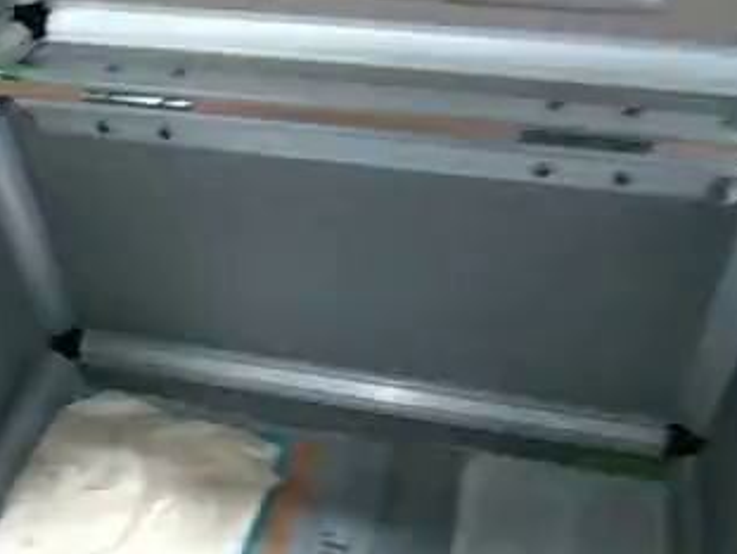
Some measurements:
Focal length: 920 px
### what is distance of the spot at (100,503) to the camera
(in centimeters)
The spot at (100,503) sits 30.6 centimetres from the camera.

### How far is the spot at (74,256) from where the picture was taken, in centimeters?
The camera sees the spot at (74,256) at a depth of 32.4 centimetres.

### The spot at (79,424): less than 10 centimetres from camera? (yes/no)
No

